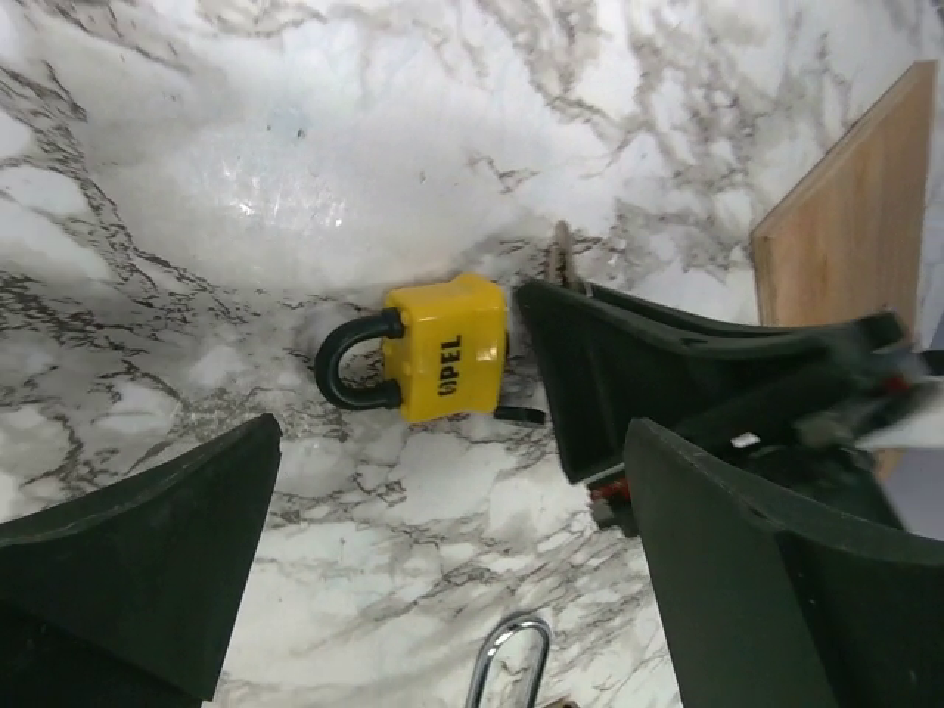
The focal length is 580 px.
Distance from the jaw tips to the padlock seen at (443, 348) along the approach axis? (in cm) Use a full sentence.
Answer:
To be level with the padlock seen at (443, 348), the gripper must still advance 4.3cm.
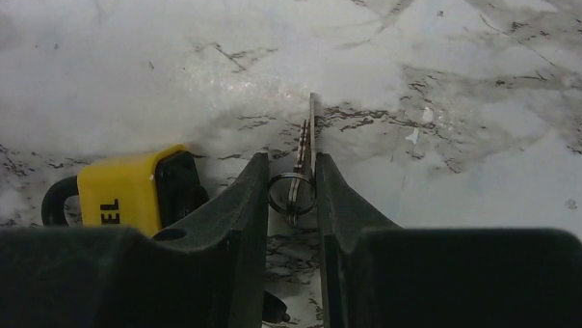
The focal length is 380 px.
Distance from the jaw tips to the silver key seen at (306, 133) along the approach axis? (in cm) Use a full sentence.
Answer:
To be level with the silver key seen at (306, 133), the gripper must still advance 1.2cm.
